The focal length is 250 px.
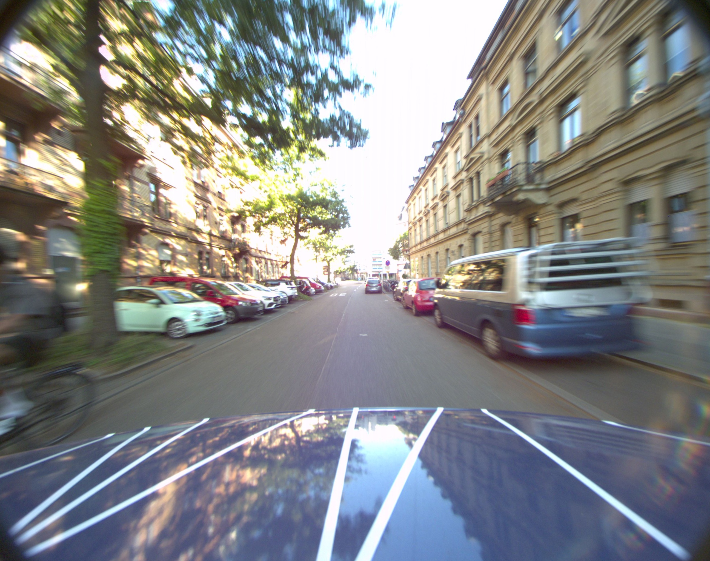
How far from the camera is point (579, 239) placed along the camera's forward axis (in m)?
9.13

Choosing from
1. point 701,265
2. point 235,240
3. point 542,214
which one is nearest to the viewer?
point 701,265

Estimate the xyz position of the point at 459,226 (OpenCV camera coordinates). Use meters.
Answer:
(7.82, -4.33, 18.91)

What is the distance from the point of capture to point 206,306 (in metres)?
8.07

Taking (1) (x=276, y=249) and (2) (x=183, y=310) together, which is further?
(1) (x=276, y=249)

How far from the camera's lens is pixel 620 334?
3.49 meters

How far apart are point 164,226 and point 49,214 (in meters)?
6.45

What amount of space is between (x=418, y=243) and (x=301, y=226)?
16.3 m

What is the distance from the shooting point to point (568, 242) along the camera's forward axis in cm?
962

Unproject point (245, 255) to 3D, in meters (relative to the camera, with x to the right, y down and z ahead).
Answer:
(-11.45, -2.83, 25.81)

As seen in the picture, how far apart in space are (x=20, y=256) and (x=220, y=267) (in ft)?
42.7

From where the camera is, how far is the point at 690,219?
5946mm

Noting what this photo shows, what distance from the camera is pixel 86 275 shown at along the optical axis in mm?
4760

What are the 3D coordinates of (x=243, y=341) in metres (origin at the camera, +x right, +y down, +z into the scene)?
(-3.33, 1.72, 7.34)

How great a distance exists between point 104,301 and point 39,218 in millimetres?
8658

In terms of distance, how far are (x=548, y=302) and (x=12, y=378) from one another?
231 inches

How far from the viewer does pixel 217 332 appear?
8487mm

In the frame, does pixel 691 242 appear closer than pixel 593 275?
No

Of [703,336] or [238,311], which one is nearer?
[703,336]

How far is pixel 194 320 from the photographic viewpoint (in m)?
7.09

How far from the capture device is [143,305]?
7301 mm

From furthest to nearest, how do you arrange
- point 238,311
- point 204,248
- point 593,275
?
1. point 204,248
2. point 238,311
3. point 593,275

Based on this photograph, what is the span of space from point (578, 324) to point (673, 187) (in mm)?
6123
